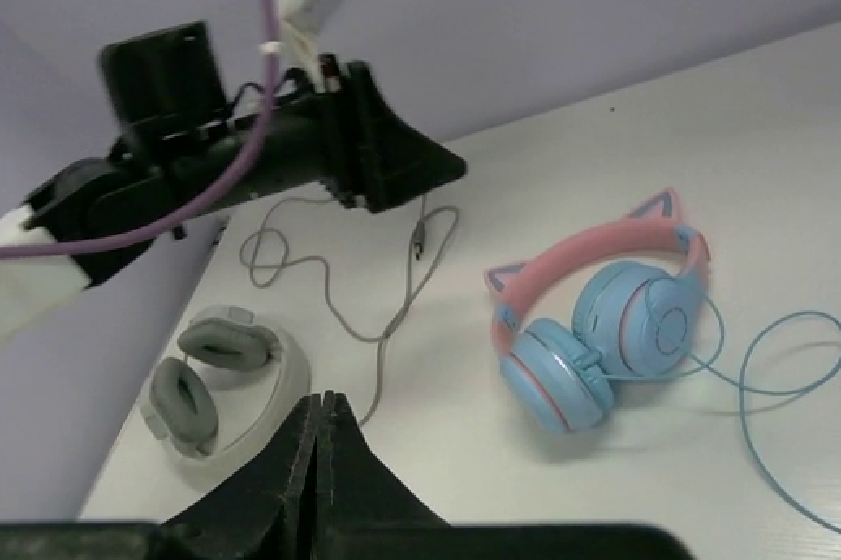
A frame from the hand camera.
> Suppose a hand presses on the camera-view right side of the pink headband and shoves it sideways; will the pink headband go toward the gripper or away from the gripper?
toward the gripper
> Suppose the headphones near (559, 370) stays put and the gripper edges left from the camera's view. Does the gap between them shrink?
no
